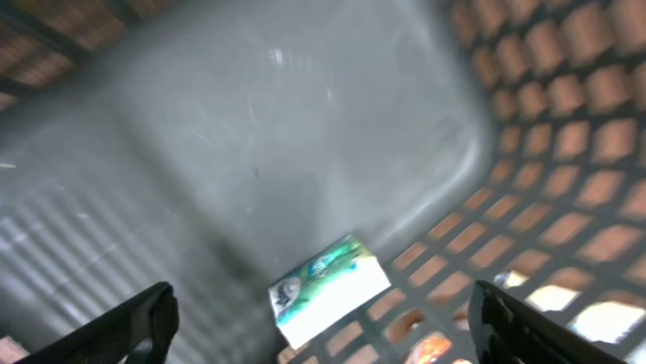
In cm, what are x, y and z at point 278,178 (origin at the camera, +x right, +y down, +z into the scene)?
(-3.4, -0.3, 24.0)

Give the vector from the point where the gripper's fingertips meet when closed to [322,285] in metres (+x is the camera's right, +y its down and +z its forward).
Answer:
(0.000, 0.032, 0.114)

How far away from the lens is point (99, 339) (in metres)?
0.064

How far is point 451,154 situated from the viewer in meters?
0.266

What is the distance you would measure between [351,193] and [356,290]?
7.6cm

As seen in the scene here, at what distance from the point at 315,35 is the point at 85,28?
0.135m

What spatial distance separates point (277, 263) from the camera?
249mm

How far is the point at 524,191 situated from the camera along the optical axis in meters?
0.224

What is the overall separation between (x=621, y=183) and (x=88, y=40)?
304 mm

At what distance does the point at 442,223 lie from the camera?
0.822ft

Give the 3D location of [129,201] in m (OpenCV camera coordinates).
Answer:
(-0.133, 0.013, 0.222)

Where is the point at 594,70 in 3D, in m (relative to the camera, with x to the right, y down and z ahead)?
(0.145, -0.060, 0.173)

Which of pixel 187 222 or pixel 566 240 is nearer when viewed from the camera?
pixel 566 240

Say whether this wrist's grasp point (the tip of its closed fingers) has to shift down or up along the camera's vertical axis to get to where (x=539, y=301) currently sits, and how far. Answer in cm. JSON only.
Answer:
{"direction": "down", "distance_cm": 2.6}

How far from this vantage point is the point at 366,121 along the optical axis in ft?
0.813

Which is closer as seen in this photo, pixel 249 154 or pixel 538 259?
pixel 538 259

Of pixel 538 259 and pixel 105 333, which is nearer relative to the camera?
pixel 105 333

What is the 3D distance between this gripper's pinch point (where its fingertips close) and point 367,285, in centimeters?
12.2

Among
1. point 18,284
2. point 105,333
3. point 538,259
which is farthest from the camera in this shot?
point 18,284

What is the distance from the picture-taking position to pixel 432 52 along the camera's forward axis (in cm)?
24.9

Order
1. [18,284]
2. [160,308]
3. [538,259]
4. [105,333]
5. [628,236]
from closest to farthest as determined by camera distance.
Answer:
[105,333] → [160,308] → [628,236] → [538,259] → [18,284]

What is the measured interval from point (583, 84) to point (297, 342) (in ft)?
0.738

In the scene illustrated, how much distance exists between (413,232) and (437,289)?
0.060 metres

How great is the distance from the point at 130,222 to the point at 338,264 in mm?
146

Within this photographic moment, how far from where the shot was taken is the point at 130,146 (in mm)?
217

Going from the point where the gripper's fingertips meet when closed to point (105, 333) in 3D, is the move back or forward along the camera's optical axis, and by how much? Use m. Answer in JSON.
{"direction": "back", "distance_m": 0.029}

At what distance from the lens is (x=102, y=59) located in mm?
198
